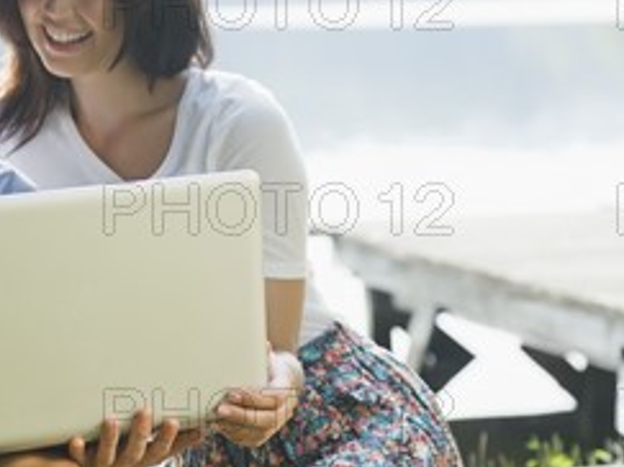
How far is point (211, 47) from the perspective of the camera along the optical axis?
4.98 metres

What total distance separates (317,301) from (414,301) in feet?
27.4

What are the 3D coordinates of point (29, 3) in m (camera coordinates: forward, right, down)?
(4.84, -0.31, -0.25)

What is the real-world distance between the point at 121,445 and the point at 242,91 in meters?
0.84

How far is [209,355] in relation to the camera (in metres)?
4.12

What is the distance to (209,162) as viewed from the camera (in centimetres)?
482

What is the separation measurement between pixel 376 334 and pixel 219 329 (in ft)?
33.4

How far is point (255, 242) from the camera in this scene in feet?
13.6

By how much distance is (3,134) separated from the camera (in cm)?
503

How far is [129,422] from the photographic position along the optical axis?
405 cm

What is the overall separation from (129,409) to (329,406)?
0.70m

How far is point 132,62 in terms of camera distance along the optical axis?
16.1ft

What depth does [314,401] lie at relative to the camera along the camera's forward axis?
4717 millimetres

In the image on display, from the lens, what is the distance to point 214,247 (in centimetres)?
408

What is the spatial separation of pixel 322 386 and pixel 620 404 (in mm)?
7531

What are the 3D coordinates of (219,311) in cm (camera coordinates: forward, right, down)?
(411, -9, 7)

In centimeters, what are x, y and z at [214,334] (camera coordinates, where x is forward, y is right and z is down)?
(411, -9, 9)

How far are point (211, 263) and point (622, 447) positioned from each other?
8143 millimetres
